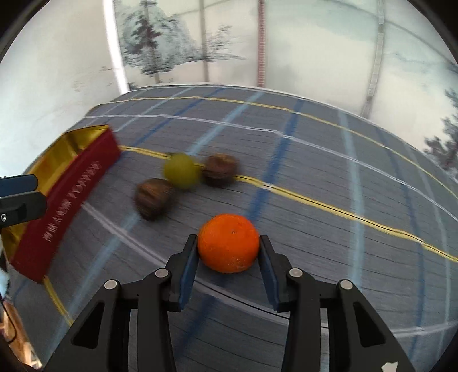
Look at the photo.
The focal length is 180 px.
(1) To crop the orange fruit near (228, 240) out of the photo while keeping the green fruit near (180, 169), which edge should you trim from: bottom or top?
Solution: bottom
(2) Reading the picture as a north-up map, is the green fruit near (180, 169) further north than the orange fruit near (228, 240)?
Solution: yes
